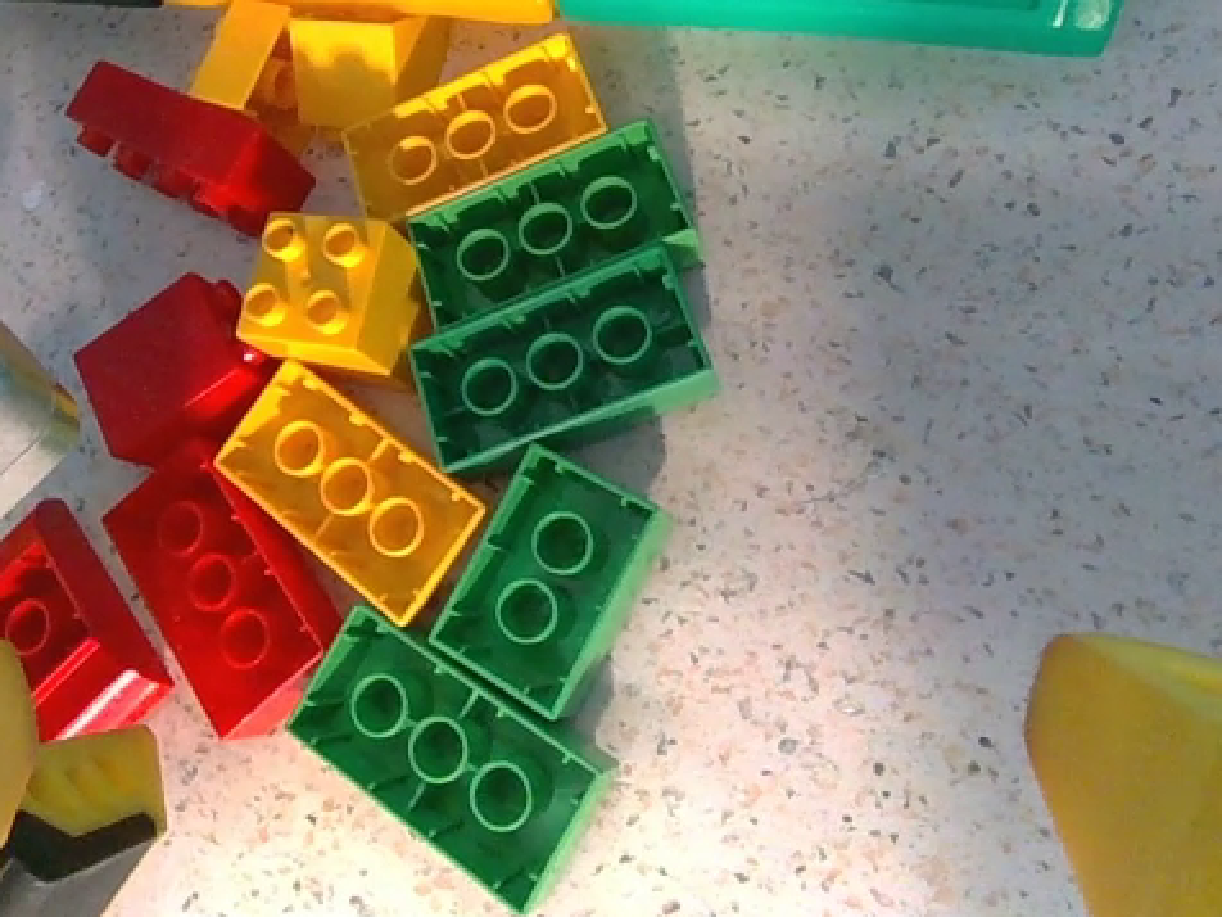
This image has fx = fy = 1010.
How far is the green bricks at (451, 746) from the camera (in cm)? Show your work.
True size ≈ 3.0 cm
Edge pixels: (406, 821), (487, 690)
Apparent size = √((487 - 406)² + (821 - 690)²) = 154 px
Distance from the camera = focal length · true size / apparent size = 1010 · 3.0 / 154 = 19.7 cm
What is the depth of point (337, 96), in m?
0.270
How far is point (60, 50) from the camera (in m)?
0.334
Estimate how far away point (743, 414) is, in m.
0.231
